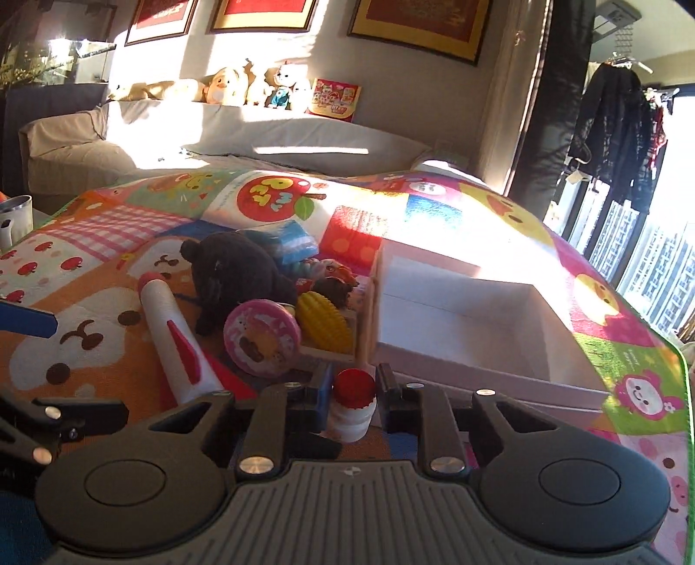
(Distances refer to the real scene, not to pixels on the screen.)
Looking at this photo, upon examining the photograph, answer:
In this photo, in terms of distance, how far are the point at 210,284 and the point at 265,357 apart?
66 mm

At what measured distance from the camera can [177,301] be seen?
10.47 inches

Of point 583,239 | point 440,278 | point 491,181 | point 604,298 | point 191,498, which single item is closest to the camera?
point 191,498

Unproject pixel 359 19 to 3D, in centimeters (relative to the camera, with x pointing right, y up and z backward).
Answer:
(3.7, 140.3, -122.5)

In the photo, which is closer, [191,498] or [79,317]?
[191,498]

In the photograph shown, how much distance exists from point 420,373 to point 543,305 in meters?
0.210

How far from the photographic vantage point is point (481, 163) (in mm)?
1150

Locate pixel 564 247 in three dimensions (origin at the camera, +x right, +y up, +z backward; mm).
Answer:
(412, 86, -531)

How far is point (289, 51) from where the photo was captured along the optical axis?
137.1 centimetres

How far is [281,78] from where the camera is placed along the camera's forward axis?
1394mm

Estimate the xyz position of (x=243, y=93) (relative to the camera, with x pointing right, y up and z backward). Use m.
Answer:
(-0.595, 1.080, -1.450)

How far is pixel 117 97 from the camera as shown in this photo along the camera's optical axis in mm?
1444

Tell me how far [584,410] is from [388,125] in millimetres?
1559

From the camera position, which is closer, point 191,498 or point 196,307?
point 191,498

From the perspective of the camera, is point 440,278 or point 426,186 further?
point 426,186

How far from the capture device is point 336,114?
1.458 metres

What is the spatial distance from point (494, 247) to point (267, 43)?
173.9 centimetres

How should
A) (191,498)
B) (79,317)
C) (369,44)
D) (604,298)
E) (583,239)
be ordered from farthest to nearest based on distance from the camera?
(583,239)
(369,44)
(604,298)
(79,317)
(191,498)

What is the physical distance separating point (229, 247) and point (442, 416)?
21.2 cm

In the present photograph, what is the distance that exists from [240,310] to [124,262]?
0.205m

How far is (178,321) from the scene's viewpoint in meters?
0.199

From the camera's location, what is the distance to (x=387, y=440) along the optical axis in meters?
0.197

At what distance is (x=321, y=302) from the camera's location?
0.253m
